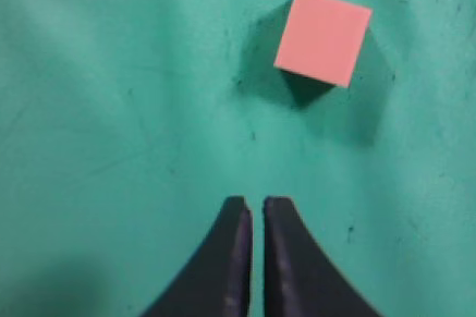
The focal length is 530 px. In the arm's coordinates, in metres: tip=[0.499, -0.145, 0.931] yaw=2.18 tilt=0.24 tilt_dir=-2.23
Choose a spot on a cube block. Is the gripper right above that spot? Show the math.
Cube block: pixel (321, 37)
Going straight down, the gripper lands at: (267, 89)
Offset right in the picture ≈ 0.022 m
Offset up in the picture ≈ 0.026 m
Picture right, in the arm's axes = (cos(yaw), sin(yaw)) = (cos(2.18), sin(2.18)) = (-0.572, 0.820)
Picture up, in the arm's axes = (-sin(yaw), cos(yaw)) = (-0.820, -0.572)
Move = offset right × picture right + offset up × picture up = 0.022 × (-0.572, 0.820) + 0.026 × (-0.820, -0.572) = (-0.034, 0.003) m
New position = tip + move = (0.499, -0.145) + (-0.034, 0.003) = (0.465, -0.142) m
Distance to move = √((-0.034)² + 0.003²) = 0.034 m
Lined up (within 0.02 m)? 0.034 ≥ 0.02, so no
